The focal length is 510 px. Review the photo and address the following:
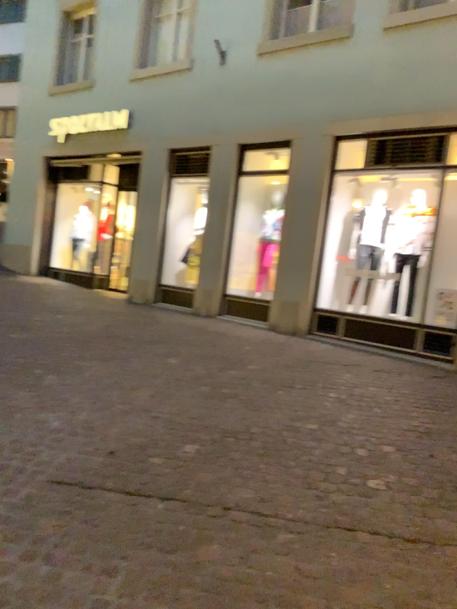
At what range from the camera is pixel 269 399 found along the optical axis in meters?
4.15

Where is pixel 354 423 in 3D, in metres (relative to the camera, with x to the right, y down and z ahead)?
(0.94, 0.93, 3.76)

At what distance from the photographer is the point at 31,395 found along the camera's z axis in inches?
150

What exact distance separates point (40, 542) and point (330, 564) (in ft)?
4.13

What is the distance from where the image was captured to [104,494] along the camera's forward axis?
102 inches

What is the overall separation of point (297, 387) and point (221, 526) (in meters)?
2.19

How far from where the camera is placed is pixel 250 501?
265 centimetres

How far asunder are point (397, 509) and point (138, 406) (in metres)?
1.93

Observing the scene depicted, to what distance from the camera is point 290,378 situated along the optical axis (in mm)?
4766

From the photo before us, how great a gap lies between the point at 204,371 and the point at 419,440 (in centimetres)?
203

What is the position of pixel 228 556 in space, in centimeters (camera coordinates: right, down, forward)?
(0, 112, 220)

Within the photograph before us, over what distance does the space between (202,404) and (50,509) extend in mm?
1647

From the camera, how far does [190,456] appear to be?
308cm

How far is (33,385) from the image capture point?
4008mm

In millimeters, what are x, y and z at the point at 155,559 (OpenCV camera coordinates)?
(-307, 1100, 2145)

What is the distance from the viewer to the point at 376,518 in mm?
2586

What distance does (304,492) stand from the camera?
9.14 feet
